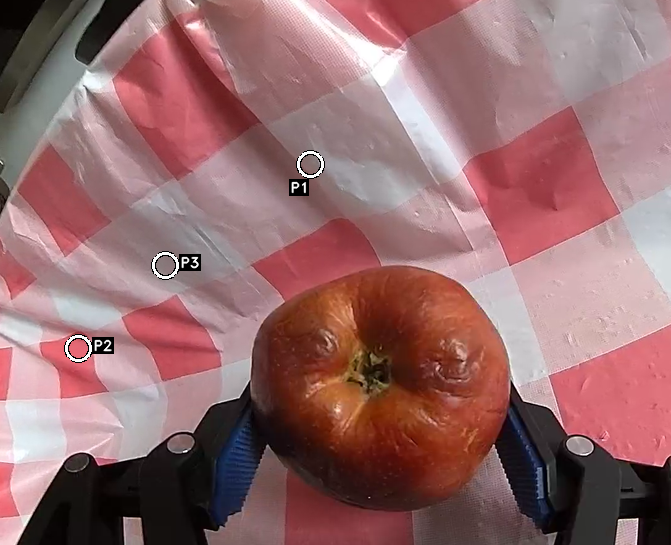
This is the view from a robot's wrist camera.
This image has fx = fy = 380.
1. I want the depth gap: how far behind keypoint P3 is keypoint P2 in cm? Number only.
5.2
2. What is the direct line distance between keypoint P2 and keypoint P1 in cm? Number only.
23.3
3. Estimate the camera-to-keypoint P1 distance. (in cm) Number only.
14.2
